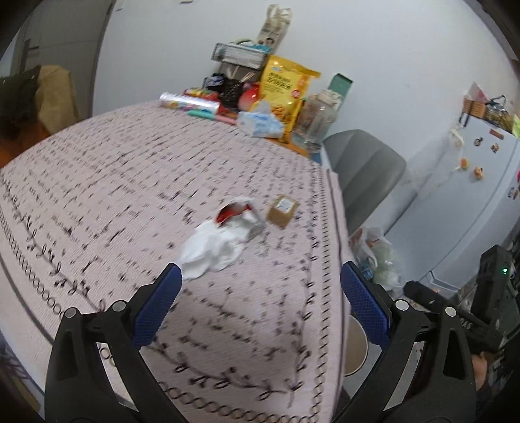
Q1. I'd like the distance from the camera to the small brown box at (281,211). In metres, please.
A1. It's about 0.284 metres away.

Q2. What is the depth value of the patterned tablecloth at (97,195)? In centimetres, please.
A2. Somewhere near 20.8 centimetres.

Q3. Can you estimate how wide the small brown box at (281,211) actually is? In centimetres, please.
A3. Just about 3.5 centimetres.

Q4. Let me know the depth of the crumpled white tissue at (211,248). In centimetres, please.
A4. Close to 18.9 centimetres.

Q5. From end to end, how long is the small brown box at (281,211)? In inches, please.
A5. It's about 2.0 inches long.

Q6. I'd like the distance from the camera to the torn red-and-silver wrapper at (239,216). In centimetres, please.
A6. Depth: 24.3 centimetres.

